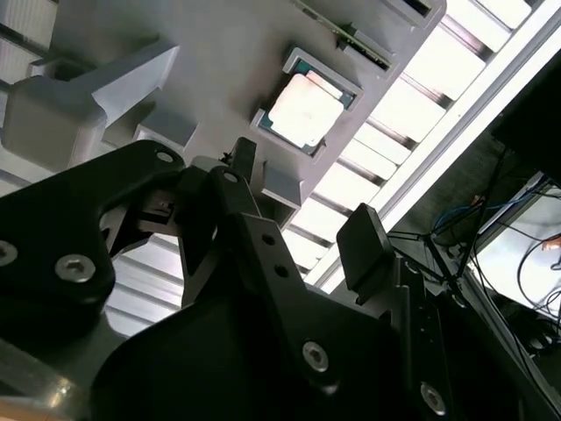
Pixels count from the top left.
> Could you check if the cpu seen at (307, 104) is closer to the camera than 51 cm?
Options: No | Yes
Yes
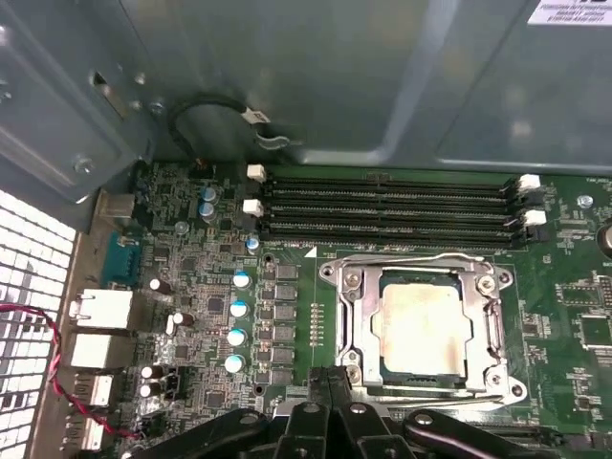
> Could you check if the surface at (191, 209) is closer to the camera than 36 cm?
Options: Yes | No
Yes
